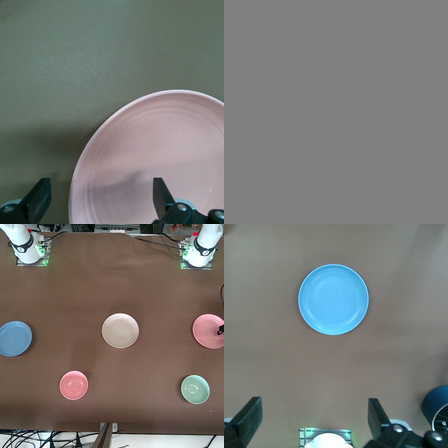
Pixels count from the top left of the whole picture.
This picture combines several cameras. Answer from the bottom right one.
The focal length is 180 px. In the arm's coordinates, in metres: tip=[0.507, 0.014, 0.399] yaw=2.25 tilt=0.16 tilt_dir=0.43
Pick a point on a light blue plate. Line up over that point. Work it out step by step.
Light blue plate: at (334, 300)
Where the gripper would land: (329, 320)
Gap right in the picture ≈ 0.015 m
Gap up in the picture ≈ 0.060 m
Picture right, in the arm's axes = (cos(yaw), sin(yaw)) = (cos(2.25), sin(2.25)) = (-0.628, 0.778)
Picture up, in the arm's axes = (-sin(yaw), cos(yaw)) = (-0.778, -0.628)
Move = gap right × picture right + gap up × picture up = 0.015 × (-0.628, 0.778) + 0.060 × (-0.778, -0.628) = (-0.056, -0.026) m
Target = tip + move = (0.507, 0.014) + (-0.056, -0.026) = (0.451, -0.012) m
Distance to move = √((-0.056)² + (-0.026)²) = 0.062 m
Lined up already (within 0.02 m)? 0.062 ≥ 0.02, so no
